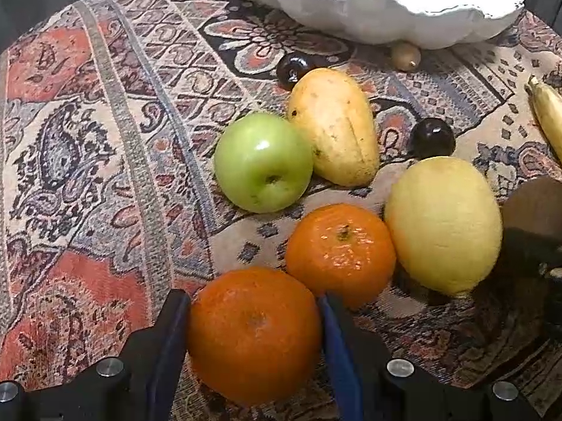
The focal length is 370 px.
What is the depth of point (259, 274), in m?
0.114
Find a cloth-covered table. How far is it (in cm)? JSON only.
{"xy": [69, 172], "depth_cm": 21.0}
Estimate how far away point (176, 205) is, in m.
0.192
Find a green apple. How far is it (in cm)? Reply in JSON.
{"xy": [263, 161], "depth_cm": 16.2}
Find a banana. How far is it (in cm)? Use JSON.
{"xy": [561, 136], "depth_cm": 18.3}
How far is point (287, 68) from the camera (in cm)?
22.6
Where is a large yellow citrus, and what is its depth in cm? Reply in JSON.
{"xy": [442, 225], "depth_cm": 13.1}
